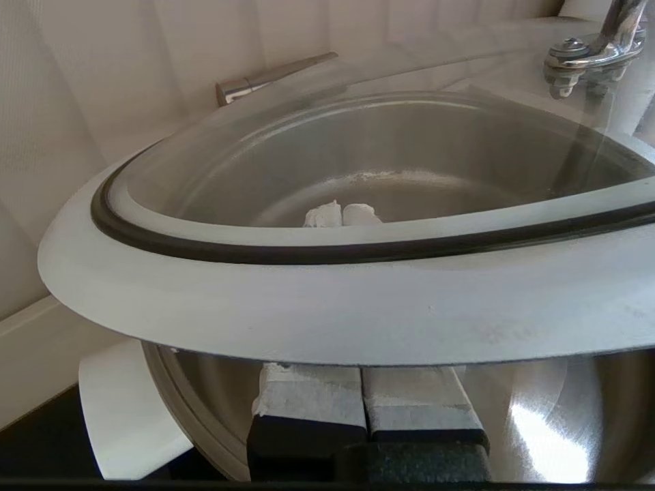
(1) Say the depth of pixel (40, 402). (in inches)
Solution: 12.2 inches
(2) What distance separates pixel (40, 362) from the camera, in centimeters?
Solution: 33.2 centimeters
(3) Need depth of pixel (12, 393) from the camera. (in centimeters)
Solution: 31.6 centimeters
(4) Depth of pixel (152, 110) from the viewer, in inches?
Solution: 13.0 inches
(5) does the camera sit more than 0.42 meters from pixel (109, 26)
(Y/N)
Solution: N
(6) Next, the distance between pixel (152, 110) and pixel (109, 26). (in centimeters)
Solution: 6.6 centimeters
